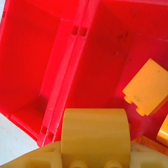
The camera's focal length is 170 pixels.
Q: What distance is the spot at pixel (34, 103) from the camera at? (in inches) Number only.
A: 10.4
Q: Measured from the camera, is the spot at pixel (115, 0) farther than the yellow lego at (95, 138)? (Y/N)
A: Y
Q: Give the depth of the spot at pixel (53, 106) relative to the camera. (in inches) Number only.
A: 5.7
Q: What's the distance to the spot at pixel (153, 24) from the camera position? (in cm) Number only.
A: 13.7
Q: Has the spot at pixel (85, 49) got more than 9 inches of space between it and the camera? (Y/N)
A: N
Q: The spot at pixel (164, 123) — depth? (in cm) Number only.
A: 14.2
